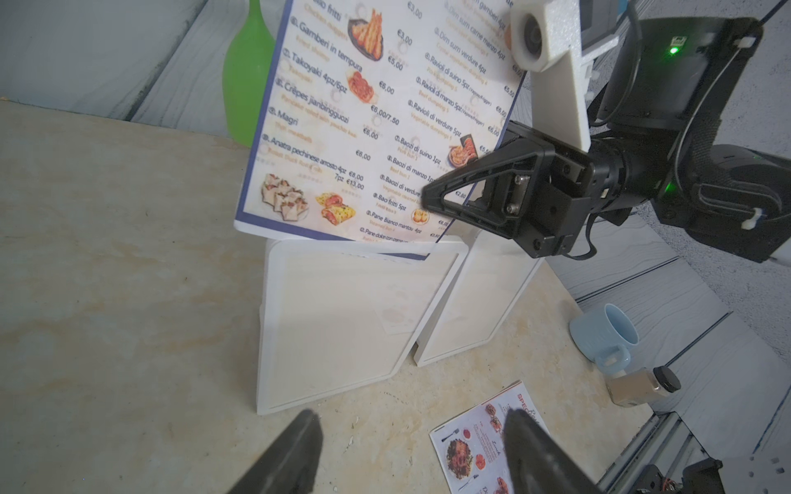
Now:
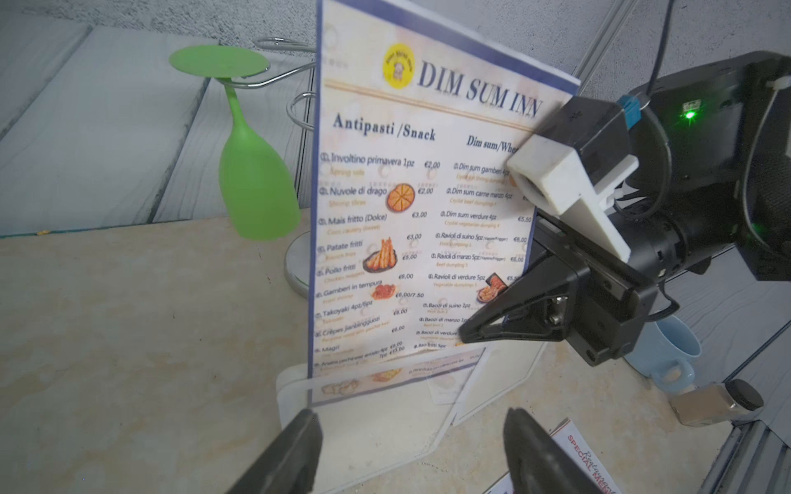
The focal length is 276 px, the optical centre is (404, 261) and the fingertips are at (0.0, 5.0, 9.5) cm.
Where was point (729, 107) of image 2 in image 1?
[702, 55]
